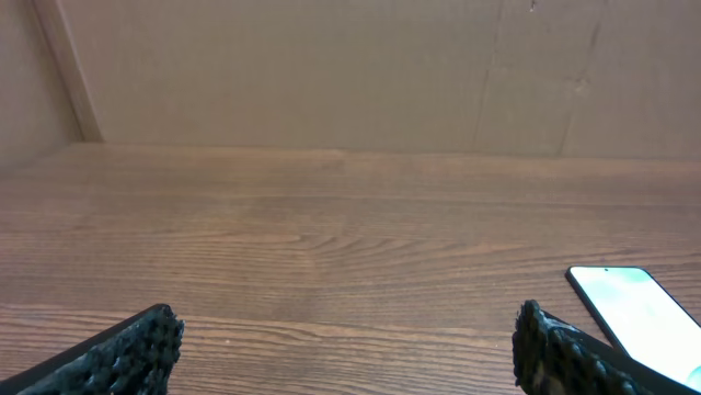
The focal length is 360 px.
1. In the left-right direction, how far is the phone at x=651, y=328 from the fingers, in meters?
right 0.244
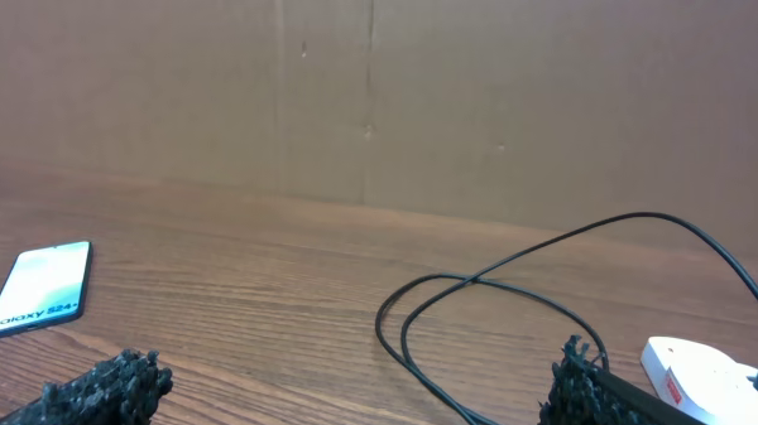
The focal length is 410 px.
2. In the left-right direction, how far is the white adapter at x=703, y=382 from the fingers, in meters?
right 0.252
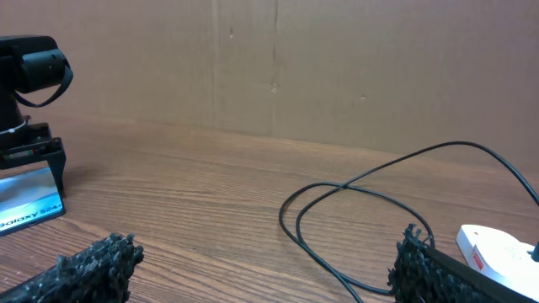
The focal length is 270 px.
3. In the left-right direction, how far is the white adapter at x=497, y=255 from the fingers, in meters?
right 0.252
